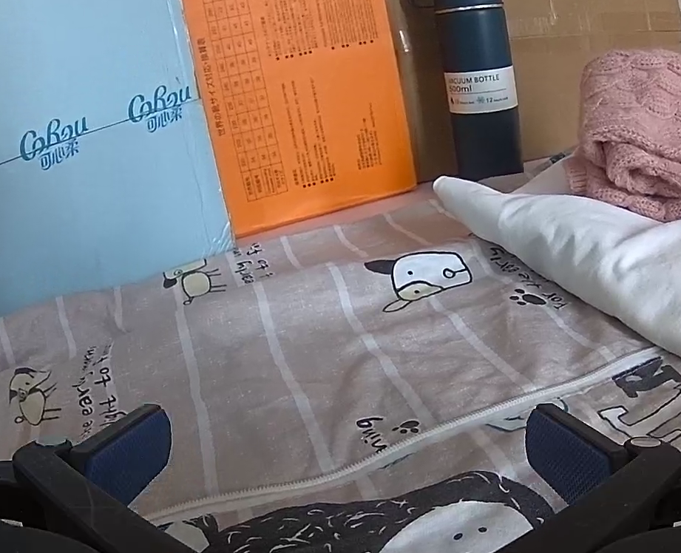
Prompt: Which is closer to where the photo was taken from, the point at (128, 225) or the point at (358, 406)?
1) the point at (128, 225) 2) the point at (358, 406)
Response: 2) the point at (358, 406)

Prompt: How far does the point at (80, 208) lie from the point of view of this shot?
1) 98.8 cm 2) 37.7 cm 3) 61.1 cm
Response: 2) 37.7 cm

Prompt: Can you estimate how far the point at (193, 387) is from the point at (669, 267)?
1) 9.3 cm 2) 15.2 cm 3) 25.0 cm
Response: 3) 25.0 cm

